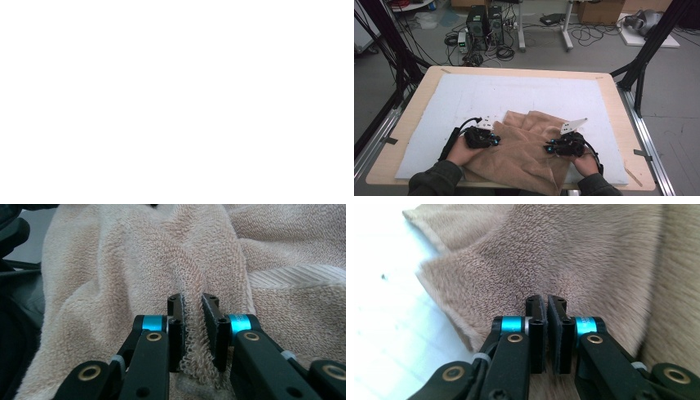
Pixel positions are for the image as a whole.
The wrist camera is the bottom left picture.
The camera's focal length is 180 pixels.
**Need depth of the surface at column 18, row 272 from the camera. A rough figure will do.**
The estimated depth of the surface at column 18, row 272 from the camera is 35 cm.

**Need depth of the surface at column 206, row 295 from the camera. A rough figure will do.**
The estimated depth of the surface at column 206, row 295 from the camera is 11 cm.

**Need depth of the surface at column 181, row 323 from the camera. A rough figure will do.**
The estimated depth of the surface at column 181, row 323 from the camera is 8 cm.

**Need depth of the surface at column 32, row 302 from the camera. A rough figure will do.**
The estimated depth of the surface at column 32, row 302 from the camera is 33 cm.

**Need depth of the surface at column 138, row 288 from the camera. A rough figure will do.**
The estimated depth of the surface at column 138, row 288 from the camera is 15 cm.

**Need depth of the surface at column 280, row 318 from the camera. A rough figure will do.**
The estimated depth of the surface at column 280, row 318 from the camera is 11 cm.

